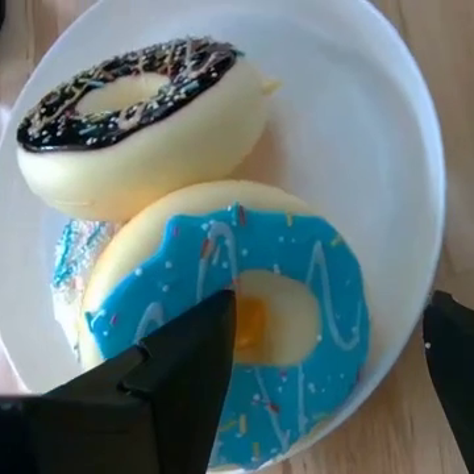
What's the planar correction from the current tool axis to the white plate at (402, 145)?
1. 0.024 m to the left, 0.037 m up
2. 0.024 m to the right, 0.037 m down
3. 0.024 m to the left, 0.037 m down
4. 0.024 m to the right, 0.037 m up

4

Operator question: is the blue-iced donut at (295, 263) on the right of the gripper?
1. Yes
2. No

2

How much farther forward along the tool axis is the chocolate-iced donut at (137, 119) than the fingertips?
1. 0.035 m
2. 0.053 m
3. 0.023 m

3

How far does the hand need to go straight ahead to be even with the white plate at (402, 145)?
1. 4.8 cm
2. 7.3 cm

1

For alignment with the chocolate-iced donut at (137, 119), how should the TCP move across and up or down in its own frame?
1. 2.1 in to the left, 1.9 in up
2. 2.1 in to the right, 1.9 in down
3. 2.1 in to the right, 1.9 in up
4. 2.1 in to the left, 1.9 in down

1

